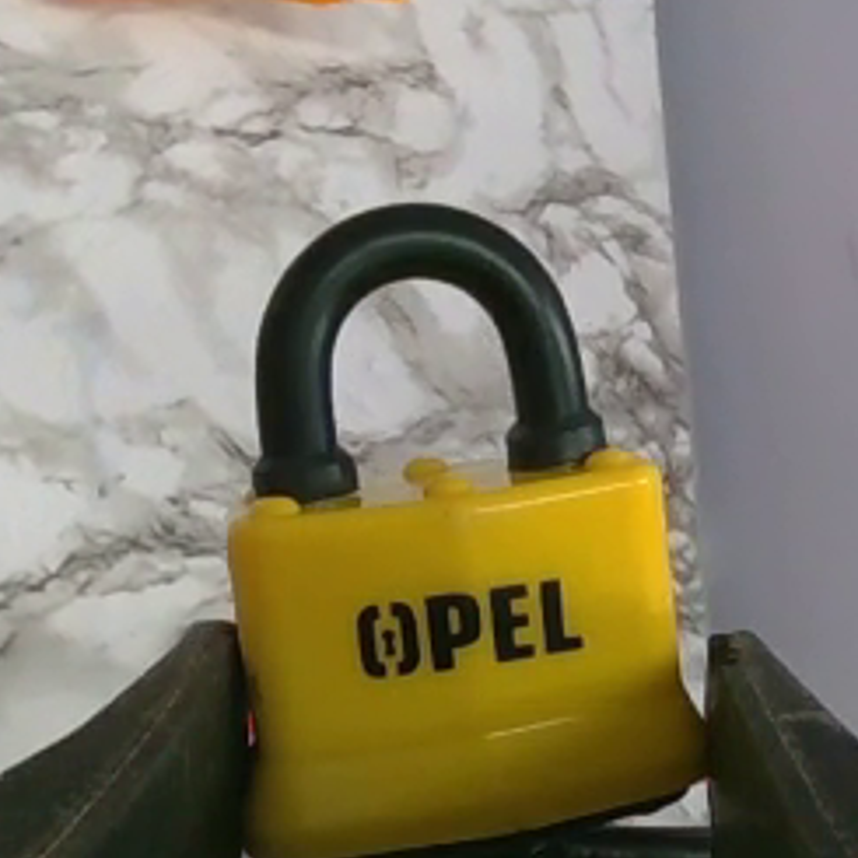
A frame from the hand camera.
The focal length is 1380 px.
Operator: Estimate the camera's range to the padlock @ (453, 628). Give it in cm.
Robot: 13 cm
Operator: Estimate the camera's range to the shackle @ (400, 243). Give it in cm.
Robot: 14 cm
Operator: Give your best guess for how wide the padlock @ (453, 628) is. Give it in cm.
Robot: 4 cm
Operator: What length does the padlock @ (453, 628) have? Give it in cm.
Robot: 6 cm
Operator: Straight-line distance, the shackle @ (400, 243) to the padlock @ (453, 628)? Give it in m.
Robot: 0.04 m
